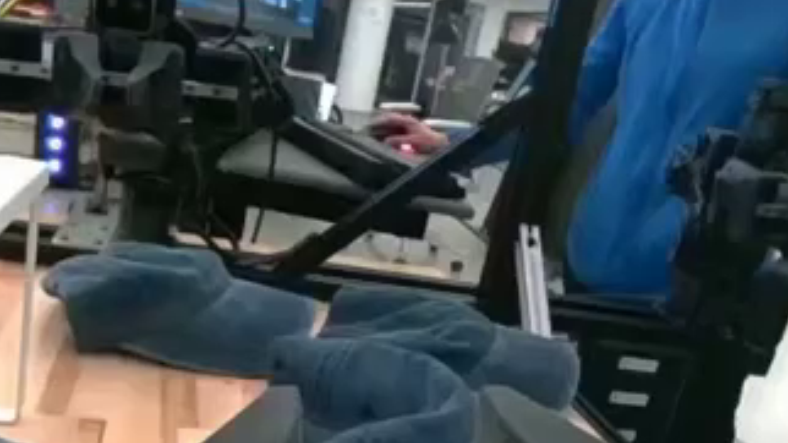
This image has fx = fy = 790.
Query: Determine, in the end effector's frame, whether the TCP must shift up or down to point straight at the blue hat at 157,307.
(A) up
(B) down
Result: (B) down
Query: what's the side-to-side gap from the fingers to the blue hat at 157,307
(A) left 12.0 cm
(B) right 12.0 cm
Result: (A) left 12.0 cm
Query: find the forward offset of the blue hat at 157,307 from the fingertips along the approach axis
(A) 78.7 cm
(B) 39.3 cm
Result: (B) 39.3 cm
